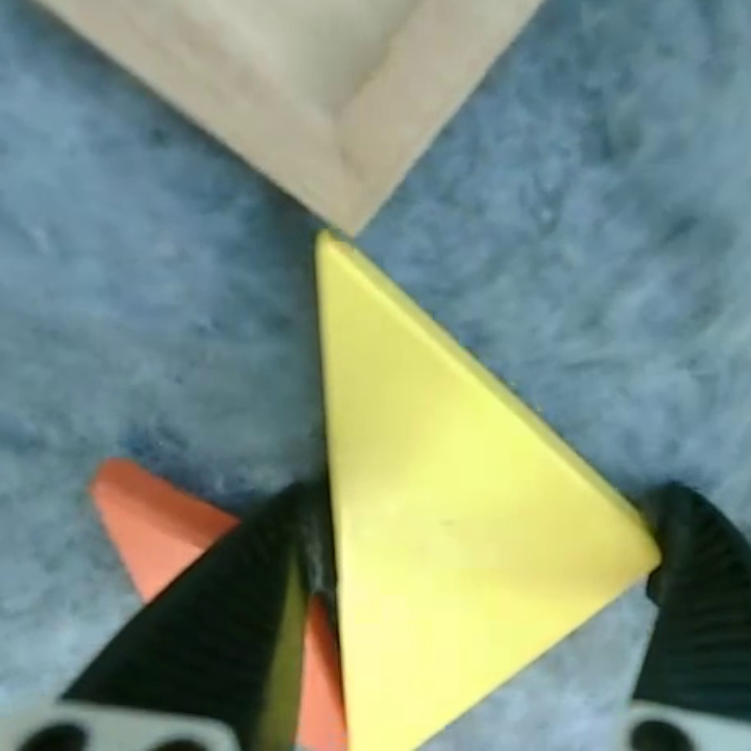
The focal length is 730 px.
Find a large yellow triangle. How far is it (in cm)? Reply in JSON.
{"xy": [484, 539], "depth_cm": 11.0}
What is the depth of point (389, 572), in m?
0.113
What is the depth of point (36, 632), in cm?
13.3
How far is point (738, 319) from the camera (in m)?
0.103
